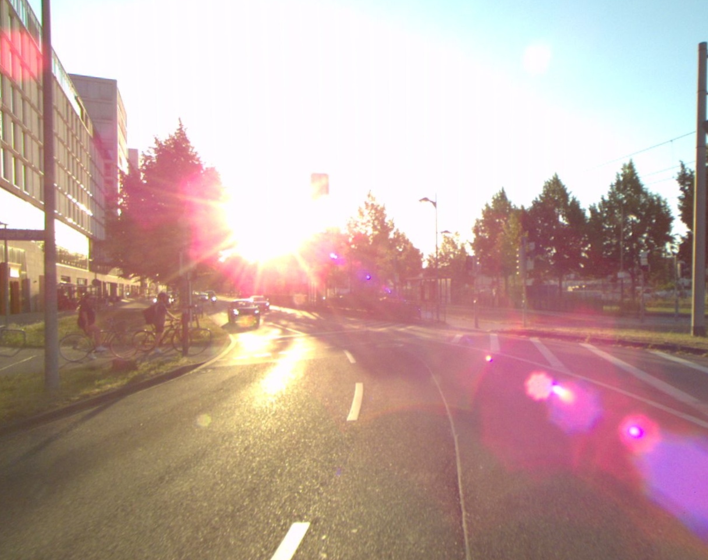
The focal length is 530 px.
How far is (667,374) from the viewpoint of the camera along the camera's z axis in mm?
9556

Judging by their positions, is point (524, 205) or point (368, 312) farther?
point (524, 205)

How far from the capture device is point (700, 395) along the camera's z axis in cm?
769

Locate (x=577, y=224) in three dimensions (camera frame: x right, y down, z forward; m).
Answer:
(21.98, -5.40, 49.35)

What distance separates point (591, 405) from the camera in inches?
288

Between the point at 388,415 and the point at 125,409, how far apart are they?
14.4 feet

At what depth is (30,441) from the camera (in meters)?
7.13

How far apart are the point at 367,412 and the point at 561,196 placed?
169 ft

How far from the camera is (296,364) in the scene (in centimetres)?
1388

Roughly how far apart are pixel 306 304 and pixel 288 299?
10.7m

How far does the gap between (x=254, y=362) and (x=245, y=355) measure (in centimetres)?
183

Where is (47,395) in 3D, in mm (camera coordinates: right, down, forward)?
(-5074, 1972, 9565)

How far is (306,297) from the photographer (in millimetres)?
56257

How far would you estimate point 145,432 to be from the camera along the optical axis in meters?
7.26

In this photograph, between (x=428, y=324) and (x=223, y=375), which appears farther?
(x=428, y=324)

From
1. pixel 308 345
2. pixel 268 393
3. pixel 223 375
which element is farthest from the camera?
pixel 308 345

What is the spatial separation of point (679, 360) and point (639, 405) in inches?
197

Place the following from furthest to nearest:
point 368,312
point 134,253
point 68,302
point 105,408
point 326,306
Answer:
point 68,302
point 326,306
point 368,312
point 134,253
point 105,408

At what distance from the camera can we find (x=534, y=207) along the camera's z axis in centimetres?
5367

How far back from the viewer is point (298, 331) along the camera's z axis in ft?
82.4

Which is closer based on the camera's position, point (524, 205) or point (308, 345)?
point (308, 345)

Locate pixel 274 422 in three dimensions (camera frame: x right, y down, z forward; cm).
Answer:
(-104, 198, 744)

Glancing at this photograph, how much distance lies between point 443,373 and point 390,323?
59.2 ft
